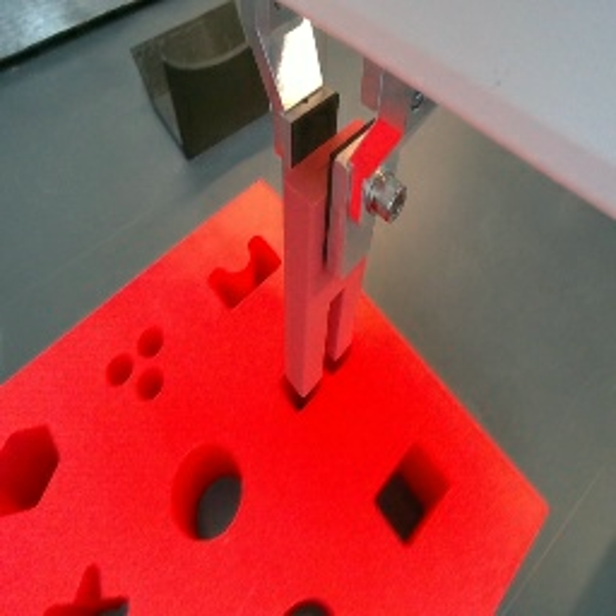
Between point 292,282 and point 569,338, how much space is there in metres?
0.238

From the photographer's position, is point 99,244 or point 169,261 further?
point 99,244

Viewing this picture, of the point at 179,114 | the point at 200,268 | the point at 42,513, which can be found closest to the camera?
the point at 42,513

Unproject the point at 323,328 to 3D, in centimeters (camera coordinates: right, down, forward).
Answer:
(1.0, 0.6, 17.3)

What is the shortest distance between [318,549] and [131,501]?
0.306ft

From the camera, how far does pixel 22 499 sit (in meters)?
0.205

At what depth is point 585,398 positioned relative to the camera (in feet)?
0.843

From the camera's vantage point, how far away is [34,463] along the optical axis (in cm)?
21.1

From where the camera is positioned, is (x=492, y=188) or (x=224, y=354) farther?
(x=492, y=188)

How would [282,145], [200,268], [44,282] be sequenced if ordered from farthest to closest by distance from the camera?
[44,282]
[200,268]
[282,145]

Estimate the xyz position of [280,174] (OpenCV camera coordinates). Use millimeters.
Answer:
(-19, -94, 348)

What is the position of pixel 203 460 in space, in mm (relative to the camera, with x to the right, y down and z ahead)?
(-53, 61, 205)

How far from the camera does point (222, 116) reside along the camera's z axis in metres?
0.354

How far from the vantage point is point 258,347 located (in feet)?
0.716

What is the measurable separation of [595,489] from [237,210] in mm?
267

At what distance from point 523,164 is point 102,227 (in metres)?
0.385

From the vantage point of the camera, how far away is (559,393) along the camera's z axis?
259mm

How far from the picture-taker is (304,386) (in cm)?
18.7

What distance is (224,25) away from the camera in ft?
1.332

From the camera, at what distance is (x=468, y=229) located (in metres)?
0.320

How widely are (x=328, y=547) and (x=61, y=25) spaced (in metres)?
0.510

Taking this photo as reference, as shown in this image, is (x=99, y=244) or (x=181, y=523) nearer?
(x=181, y=523)

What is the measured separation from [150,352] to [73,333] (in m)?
0.046
